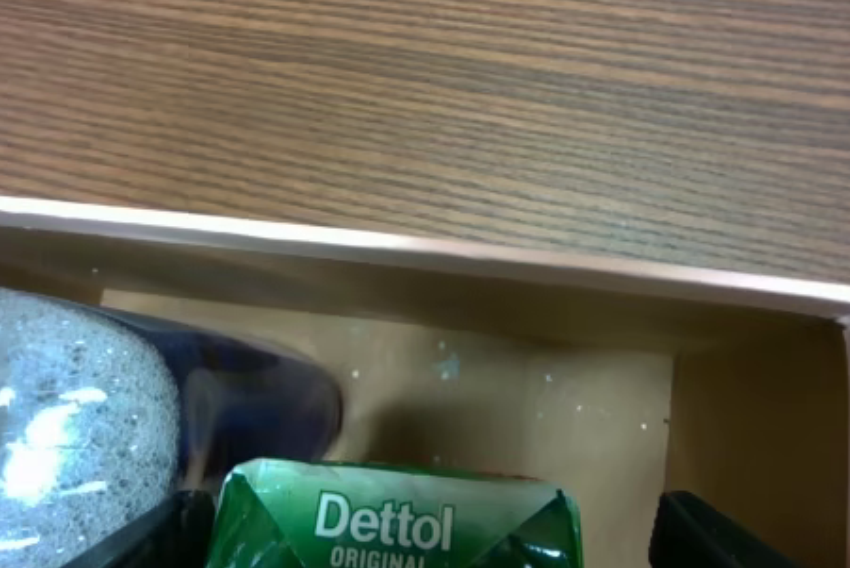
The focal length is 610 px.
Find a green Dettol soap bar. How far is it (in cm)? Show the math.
Location: (368, 553)
Edge pixels: (210, 550), (581, 557)
Size in the image = sqrt((581 - 210)**2 + (557 - 550)**2) = 371 px
Actual size ~ 5.0 cm
Distance from the camera = focal length * actual size / size in the image = 610 * 5.0 / 371 = 8.2 cm
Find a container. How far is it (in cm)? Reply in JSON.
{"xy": [624, 380], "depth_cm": 17.8}
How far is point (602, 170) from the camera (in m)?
0.188
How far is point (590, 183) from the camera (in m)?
0.188
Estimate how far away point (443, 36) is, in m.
0.201
